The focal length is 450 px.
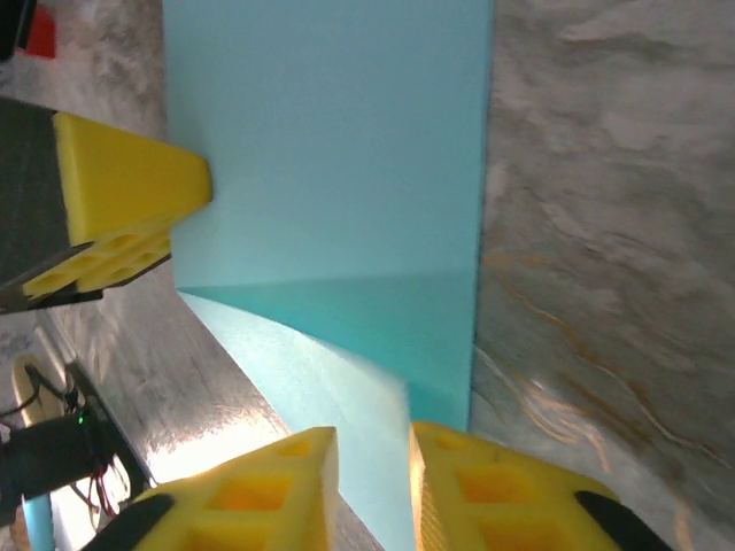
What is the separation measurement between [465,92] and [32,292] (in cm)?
13.9

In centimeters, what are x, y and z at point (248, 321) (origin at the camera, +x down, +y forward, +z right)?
(2.0, 19.4, -5.2)

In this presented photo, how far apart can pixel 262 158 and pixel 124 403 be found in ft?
0.965

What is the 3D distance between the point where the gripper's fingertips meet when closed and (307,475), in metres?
0.026

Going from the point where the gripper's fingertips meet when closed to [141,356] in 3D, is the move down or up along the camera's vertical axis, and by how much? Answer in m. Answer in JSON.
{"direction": "down", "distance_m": 0.021}

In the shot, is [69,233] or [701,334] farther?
[69,233]

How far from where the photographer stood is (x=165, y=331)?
27.6 centimetres

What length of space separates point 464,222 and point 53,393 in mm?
555

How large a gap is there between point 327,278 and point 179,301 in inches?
5.48

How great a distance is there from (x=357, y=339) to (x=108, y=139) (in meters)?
0.093

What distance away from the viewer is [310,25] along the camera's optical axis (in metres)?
0.144

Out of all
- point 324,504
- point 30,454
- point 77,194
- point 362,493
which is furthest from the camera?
point 30,454

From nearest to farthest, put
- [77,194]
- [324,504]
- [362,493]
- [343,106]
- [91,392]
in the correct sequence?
[324,504]
[77,194]
[343,106]
[362,493]
[91,392]

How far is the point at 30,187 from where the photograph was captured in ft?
0.382

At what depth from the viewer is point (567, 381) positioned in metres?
0.102

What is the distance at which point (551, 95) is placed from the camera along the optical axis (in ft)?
0.316

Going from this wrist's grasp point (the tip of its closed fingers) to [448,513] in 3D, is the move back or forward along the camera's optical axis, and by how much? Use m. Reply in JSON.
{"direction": "back", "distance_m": 0.034}

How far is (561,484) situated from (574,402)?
0.041 meters

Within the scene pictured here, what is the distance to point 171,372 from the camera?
0.915 feet

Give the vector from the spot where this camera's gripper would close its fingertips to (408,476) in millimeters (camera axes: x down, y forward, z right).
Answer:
(28, 48, 11)

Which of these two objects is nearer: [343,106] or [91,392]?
[343,106]

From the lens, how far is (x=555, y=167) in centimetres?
9.8

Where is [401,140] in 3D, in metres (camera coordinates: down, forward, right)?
(-0.038, 0.126, 0.009)

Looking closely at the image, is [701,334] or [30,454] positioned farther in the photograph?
[30,454]

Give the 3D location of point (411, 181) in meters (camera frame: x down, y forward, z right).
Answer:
(-0.026, 0.124, 0.012)

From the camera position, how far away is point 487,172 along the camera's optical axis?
0.359 ft

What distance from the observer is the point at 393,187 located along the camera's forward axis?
129mm
